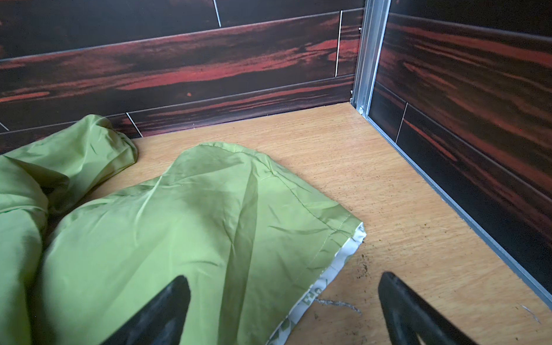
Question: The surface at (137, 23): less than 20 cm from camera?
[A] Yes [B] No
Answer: [B]

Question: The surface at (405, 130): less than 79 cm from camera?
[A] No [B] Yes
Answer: [B]

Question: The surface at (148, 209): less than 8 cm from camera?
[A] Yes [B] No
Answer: [B]

